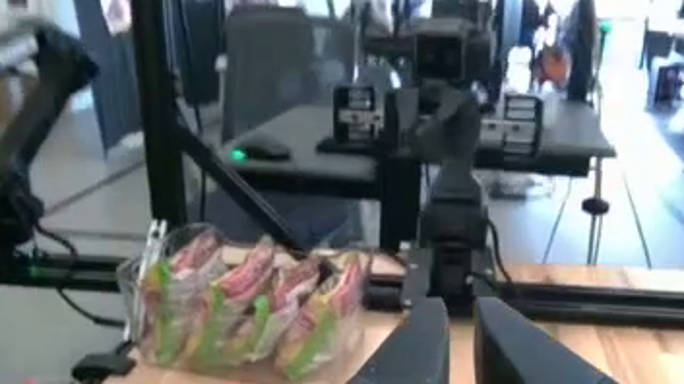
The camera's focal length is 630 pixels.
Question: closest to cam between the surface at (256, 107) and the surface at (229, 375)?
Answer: The surface at (229, 375).

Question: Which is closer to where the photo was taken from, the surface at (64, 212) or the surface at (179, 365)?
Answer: The surface at (179, 365).

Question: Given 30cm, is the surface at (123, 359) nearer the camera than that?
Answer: No.

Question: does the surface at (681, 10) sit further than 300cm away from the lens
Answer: Yes.

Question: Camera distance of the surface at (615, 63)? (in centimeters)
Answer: 528cm.

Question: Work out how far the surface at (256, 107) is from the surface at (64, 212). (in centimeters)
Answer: 186cm.

